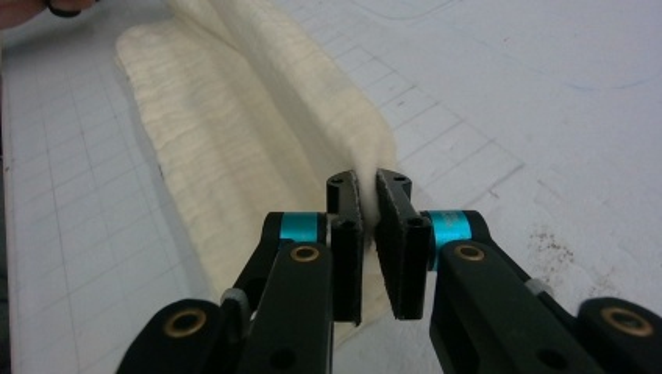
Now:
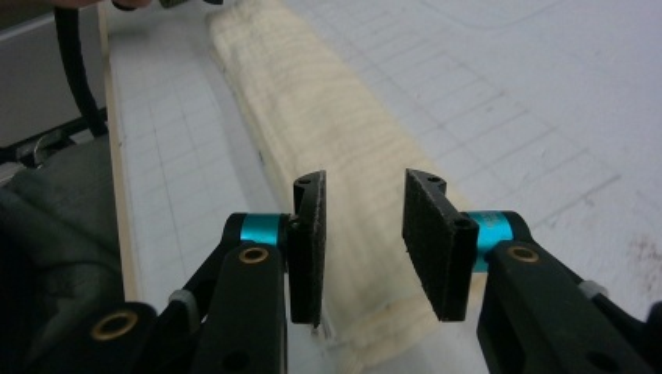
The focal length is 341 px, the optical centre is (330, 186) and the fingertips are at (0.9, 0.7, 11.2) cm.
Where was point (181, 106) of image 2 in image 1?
[80, 121]
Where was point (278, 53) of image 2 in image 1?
[189, 55]
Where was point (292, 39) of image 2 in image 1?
[205, 39]
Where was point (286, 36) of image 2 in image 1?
[199, 36]
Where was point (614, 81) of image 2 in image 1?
[521, 68]
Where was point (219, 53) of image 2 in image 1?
[123, 60]
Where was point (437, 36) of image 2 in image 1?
[353, 29]
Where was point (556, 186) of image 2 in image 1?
[463, 180]
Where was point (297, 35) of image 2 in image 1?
[211, 33]
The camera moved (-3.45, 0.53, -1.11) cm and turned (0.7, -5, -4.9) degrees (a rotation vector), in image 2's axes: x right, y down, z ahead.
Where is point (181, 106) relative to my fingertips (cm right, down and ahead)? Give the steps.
Match in image 1: (80, 121)
Lens distortion: small
With the camera's turn undone = (80, 121) rotated by (-0.7, 5, 4.9) degrees = (129, 110)
Disparity in x = 129 - 181 = -52 px
Pixels from centre = 129 - 330 = -201 px
Depth = (focal length * move right - pixels from centre * move ahead) / disparity = (341 * (-3.45) - (-201) * (-1.11)) / (-52) = (-1176.45 - 223.11) / (-52) = -1399.56 / (-52) = 26.9 cm
Right of the camera = (x - centre x) * depth / focal length = (181 - 330) * 26.9 / 341 = -11.8 cm
Down from the camera = (y - centre y) * depth / focal length = (106 - 186) * 26.9 / 341 = -6.3 cm
From the fingertips = (right, down, depth) - fingertips = (-11.8, -6.3, 26.9) - (0.9, 0.7, 11.2) = (-12.7, -7.0, 15.7) cm
Between the fingers? no
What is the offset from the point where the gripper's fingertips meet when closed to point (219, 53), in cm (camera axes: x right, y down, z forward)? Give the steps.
Match in image 1: (123, 60)
Lens distortion: small
With the camera's turn undone = (123, 60) rotated by (-0.7, 5, 4.9) degrees = (173, 55)
Disparity in x = 173 - 219 = -46 px
Pixels from centre = 173 - 330 = -157 px
Depth = (focal length * move right - pixels from centre * move ahead) / disparity = (341 * (-3.45) - (-157) * (-1.11)) / (-46) = (-1176.45 - 174.27) / (-46) = -1350.72 / (-46) = 29.4 cm
Right of the camera = (x - centre x) * depth / focal length = (219 - 330) * 29.4 / 341 = -9.6 cm
Down from the camera = (y - centre y) * depth / focal length = (53 - 186) * 29.4 / 341 = -11.5 cm
From the fingertips = (right, down, depth) - fingertips = (-9.6, -11.5, 29.4) - (0.9, 0.7, 11.2) = (-10.5, -12.2, 18.2) cm
Between the fingers? no
